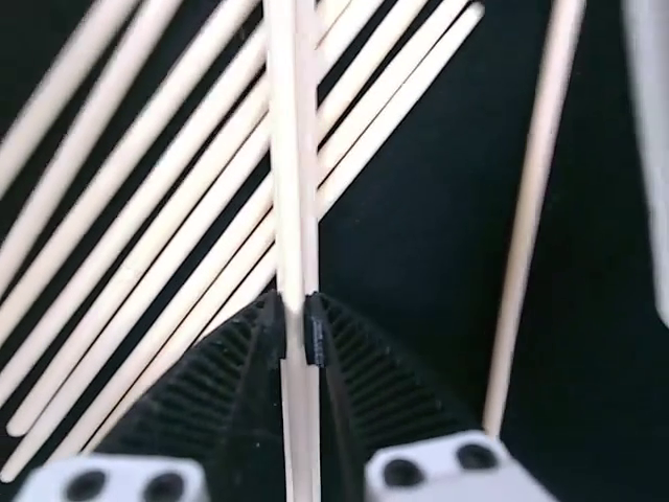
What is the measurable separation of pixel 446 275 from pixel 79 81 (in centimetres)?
11.2

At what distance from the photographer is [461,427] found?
8.7cm

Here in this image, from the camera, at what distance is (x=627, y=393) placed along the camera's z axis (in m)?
0.163

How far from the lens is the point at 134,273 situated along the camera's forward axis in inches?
5.26

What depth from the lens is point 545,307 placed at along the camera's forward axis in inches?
5.89

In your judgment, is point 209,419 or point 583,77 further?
point 583,77

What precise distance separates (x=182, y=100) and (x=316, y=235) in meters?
0.049

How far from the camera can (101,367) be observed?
14.1 cm

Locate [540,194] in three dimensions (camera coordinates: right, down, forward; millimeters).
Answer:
(57, -17, 139)

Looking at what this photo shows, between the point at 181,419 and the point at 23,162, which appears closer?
the point at 181,419

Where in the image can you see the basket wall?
(654,157)

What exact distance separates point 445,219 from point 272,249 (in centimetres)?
5.1

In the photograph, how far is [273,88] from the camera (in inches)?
4.67

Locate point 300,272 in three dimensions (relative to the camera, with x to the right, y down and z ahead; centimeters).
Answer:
(-1.2, 0.6, 12.8)

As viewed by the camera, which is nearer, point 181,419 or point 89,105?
point 181,419

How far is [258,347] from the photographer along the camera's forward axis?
0.363 feet

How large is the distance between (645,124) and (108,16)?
0.146 meters

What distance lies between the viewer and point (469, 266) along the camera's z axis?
14.3cm
